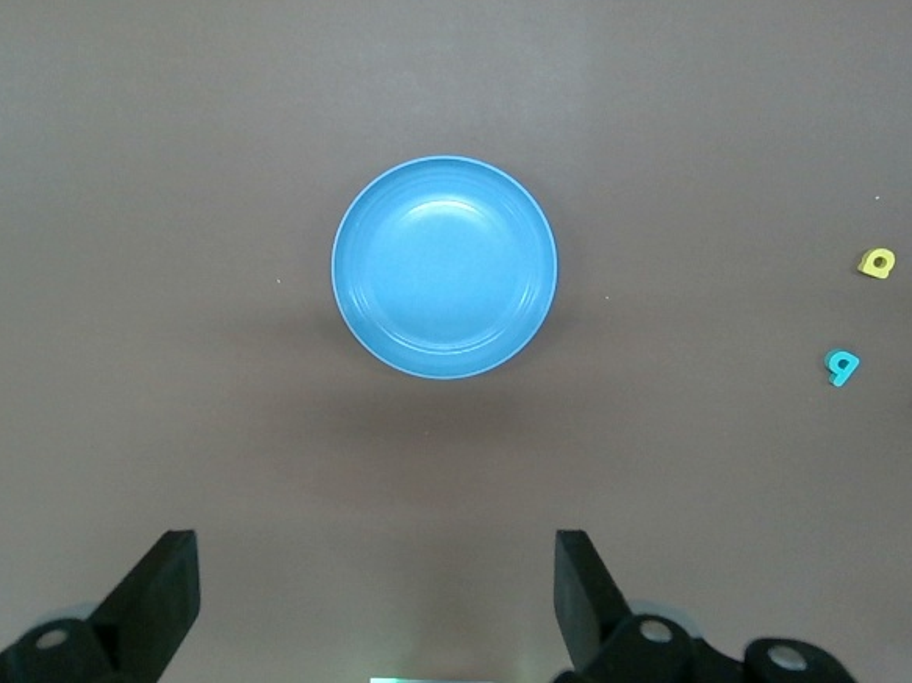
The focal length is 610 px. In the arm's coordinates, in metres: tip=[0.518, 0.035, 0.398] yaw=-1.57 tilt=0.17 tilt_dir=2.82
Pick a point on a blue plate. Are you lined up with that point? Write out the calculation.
Blue plate: at (445, 260)
Where the gripper would land: (428, 275)
Error right in the image ≈ 0.015 m
Error up in the image ≈ 0.013 m
Image right, in the arm's axes = (cos(yaw), sin(yaw)) = (cos(-1.57), sin(-1.57)) = (0.001, -1.000)
Image up, in the arm's axes = (-sin(yaw), cos(yaw)) = (1.000, 0.001)
Move = error right * image right + error up * image up = 0.015 * (0.001, -1.000) + 0.013 * (1.000, 0.001) = (0.013, -0.015) m
New position = tip + move = (0.518, 0.035) + (0.013, -0.015) = (0.531, 0.020) m
Distance to move = sqrt(0.013^2 + (-0.015)^2) = 0.01985 m
Lined up (within 0.02 m)? 0.01985 < 0.02, so yes
